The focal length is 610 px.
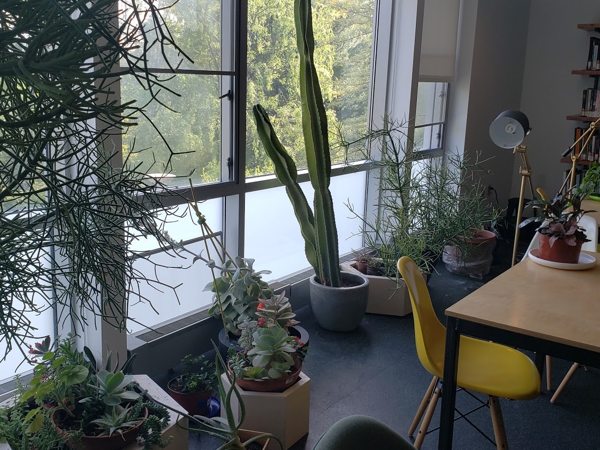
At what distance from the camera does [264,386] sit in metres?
2.60

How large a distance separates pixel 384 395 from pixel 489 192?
13.1 ft

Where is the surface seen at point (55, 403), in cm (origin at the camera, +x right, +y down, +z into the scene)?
(-88, 64, 215)

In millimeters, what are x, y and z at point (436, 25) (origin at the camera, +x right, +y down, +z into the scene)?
(1188, -1736, 5337)

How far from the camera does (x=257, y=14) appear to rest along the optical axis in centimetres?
362

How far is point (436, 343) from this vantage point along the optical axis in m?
2.57

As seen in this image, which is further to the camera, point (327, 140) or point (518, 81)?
point (518, 81)

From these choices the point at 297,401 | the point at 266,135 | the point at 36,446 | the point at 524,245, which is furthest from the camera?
the point at 524,245

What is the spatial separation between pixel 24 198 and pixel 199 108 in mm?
2249

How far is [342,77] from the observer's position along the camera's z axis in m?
4.54

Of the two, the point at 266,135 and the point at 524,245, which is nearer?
the point at 266,135

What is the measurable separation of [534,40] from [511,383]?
557cm

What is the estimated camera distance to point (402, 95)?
5.01 metres

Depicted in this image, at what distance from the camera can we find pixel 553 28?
22.0 ft

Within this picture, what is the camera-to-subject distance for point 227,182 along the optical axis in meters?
3.49

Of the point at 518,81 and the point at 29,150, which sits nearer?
the point at 29,150

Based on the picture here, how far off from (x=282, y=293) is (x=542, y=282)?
1.56 metres

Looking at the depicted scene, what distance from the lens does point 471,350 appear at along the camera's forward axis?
256 cm

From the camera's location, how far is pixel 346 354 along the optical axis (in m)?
3.65

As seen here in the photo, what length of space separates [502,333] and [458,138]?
4.05m

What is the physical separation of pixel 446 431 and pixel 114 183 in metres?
1.69

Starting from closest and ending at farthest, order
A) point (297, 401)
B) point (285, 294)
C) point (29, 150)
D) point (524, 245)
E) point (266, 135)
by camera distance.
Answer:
point (29, 150), point (297, 401), point (266, 135), point (285, 294), point (524, 245)

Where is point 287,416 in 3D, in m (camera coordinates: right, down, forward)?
(-0.06, 0.82, 2.61)
